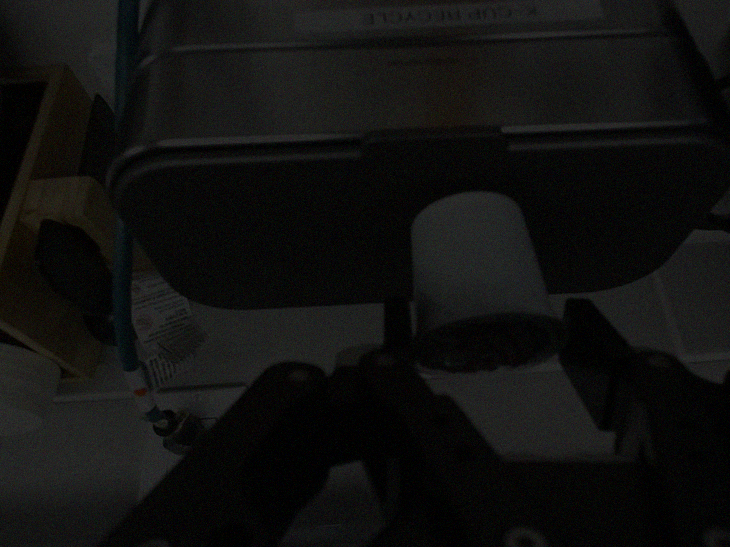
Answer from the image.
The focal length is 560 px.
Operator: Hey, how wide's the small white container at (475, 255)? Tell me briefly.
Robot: Around 4 centimeters, I'd say.
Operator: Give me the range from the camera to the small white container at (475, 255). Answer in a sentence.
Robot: The small white container at (475, 255) sits about 16 centimeters away.
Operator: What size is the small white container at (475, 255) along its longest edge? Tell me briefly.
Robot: About 6 centimeters, I think.
